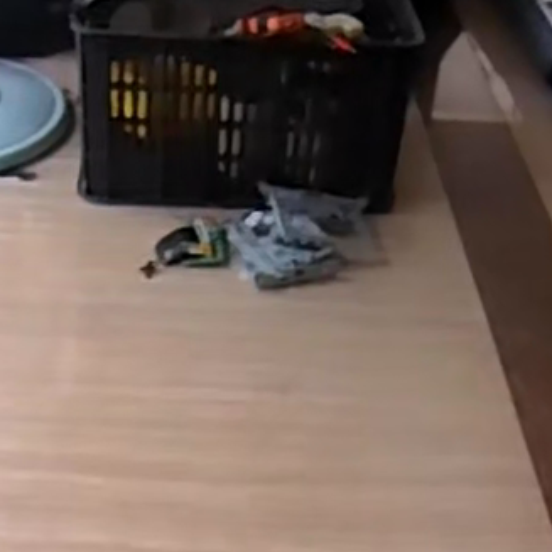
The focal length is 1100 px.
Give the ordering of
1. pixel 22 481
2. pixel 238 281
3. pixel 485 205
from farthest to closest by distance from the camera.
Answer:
pixel 485 205 > pixel 238 281 > pixel 22 481

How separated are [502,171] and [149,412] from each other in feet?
2.831

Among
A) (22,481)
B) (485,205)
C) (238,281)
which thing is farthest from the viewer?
(485,205)

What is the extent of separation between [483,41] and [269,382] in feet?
4.220

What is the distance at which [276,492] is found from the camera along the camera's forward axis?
4.013 feet

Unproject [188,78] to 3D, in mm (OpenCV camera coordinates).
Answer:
(-127, -286, 1580)

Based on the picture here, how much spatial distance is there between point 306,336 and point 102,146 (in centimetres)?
44.1

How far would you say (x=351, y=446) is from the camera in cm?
131.0

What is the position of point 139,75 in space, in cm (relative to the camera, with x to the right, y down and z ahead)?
(-19.8, -29.0, 157.5)

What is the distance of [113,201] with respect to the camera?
167.9 centimetres

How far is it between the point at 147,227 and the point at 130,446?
17.97 inches

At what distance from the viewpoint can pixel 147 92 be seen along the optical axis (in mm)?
1593

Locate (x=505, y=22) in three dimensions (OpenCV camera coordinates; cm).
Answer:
(48.0, -53.0, 229.8)

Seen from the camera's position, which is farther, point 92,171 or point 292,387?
point 92,171

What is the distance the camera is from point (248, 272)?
1.540m

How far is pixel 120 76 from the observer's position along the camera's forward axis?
1.571 meters

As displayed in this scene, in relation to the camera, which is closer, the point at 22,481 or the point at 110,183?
the point at 22,481

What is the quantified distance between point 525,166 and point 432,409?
0.666 metres

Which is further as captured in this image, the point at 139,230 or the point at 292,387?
the point at 139,230

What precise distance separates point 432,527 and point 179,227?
618mm

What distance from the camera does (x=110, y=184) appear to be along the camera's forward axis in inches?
65.73

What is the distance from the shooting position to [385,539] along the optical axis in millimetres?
1187

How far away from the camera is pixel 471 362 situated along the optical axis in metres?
1.447
